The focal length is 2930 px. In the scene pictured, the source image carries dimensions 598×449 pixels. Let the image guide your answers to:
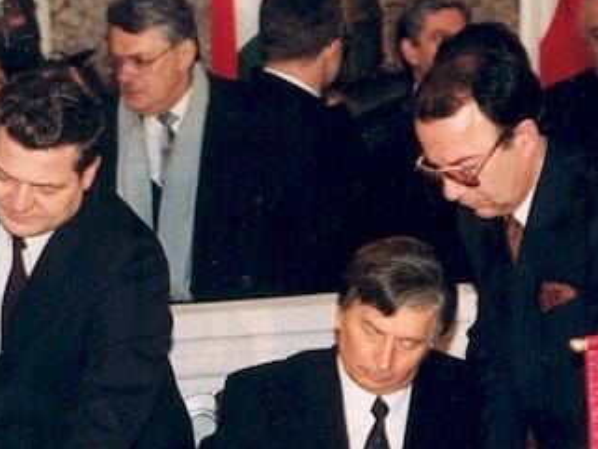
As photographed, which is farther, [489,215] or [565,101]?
[565,101]

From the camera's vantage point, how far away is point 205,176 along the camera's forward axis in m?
7.07

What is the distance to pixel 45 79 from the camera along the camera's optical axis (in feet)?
17.8

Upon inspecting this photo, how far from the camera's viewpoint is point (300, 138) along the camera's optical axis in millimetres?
7025

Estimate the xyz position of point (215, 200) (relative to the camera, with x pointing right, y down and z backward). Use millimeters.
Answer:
(-200, -58, -7022)

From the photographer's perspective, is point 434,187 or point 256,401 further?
point 434,187

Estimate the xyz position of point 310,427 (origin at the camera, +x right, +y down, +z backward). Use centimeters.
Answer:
(2, 38, -552)

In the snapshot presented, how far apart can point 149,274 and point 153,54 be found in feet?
5.45

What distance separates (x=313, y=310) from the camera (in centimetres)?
675

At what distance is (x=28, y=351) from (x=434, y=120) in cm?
93

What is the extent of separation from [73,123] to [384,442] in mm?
849

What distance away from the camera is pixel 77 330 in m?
5.52

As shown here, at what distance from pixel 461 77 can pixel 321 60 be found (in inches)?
84.5

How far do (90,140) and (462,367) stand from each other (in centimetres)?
84

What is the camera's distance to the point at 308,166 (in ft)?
23.0

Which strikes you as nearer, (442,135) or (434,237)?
(442,135)

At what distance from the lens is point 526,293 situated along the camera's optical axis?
5381 millimetres

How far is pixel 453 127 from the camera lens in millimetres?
5157

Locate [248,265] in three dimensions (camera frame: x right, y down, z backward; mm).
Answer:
(-121, 99, -7051)

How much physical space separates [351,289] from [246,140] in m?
1.70

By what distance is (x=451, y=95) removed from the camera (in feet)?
16.9
